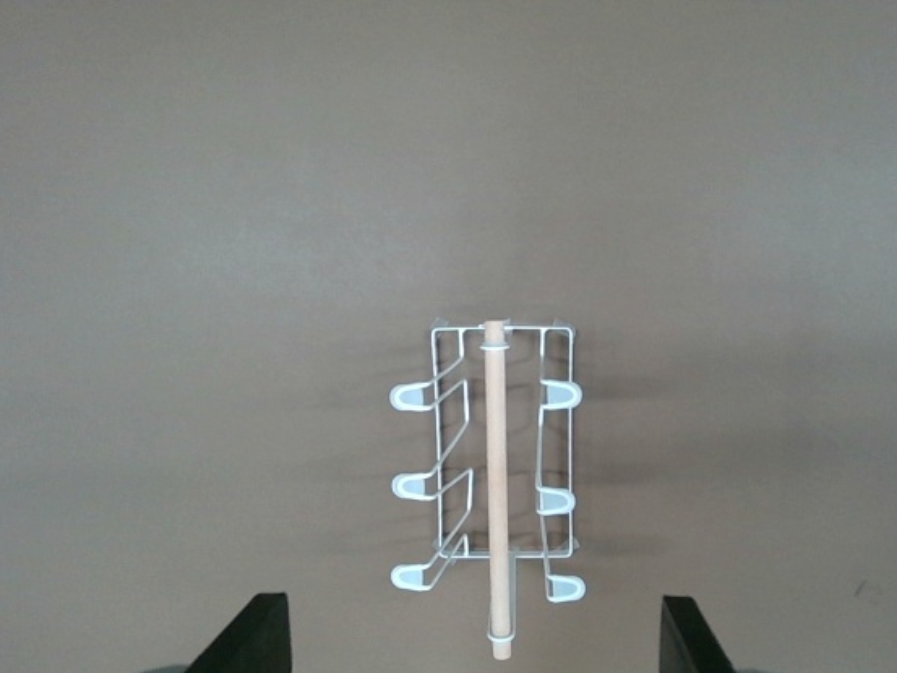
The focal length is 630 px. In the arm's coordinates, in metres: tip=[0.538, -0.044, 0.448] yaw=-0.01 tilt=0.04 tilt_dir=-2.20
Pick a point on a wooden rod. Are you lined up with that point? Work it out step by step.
Wooden rod: pixel (493, 328)
Going straight down, the gripper lands at: (514, 404)
Error right in the image: about -0.009 m
Error up in the image: about 0.076 m
Image right, in the arm's axes = (cos(yaw), sin(yaw)) = (cos(-0.01), sin(-0.01)) = (1.000, -0.010)
Image up, in the arm's axes = (-sin(yaw), cos(yaw)) = (0.010, 1.000)
Move = error right * image right + error up * image up = -0.009 * (1.000, -0.010) + 0.076 * (0.010, 1.000) = (-0.008, 0.076) m
Target = tip + move = (0.538, -0.044) + (-0.008, 0.076) = (0.530, 0.032) m
Length of the move = sqrt((-0.008)^2 + 0.076^2) = 0.076 m
Lined up (within 0.02 m)? 0.076 >= 0.02, so no
